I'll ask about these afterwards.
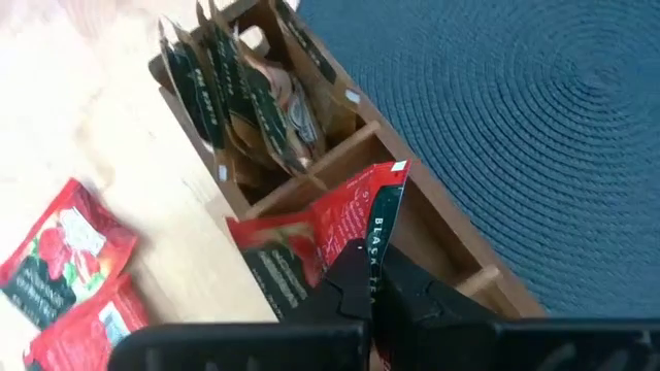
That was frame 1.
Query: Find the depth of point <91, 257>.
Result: It's roughly 186 mm from the lens.
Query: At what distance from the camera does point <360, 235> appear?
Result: Looks like 104 mm.
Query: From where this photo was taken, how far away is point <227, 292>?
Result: Close to 183 mm.
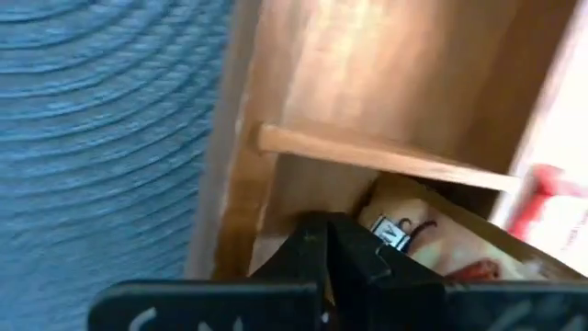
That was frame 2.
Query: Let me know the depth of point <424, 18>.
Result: I'd say 102 mm.
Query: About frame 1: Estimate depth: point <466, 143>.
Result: I'd estimate 185 mm.
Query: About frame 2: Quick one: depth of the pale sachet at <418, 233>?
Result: Looks like 99 mm.
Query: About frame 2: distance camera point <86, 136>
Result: Depth: 84 mm.
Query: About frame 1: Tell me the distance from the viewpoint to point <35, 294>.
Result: About 188 mm.
